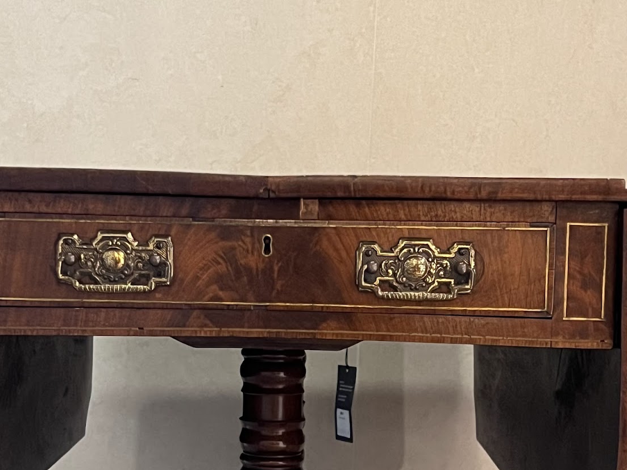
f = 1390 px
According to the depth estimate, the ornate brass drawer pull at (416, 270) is 1.34m from the camera.
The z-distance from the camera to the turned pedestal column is 1.66m.
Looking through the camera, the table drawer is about 1.35m away.
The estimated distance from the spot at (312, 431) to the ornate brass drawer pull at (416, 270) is 0.83m.
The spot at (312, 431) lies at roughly 2.15m from the camera.
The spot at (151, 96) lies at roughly 2.12m from the camera.
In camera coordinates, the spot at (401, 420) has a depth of 2.15m.
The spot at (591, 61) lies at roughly 2.07m from the camera.
